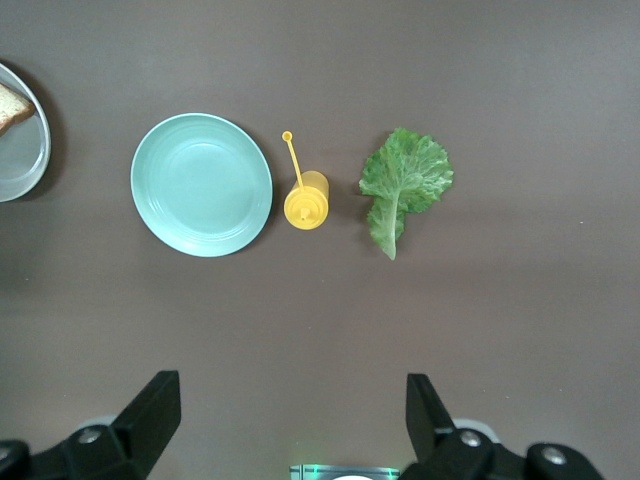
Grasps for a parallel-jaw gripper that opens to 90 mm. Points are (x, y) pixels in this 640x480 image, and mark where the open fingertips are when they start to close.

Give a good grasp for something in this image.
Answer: [[273, 198], [341, 199]]

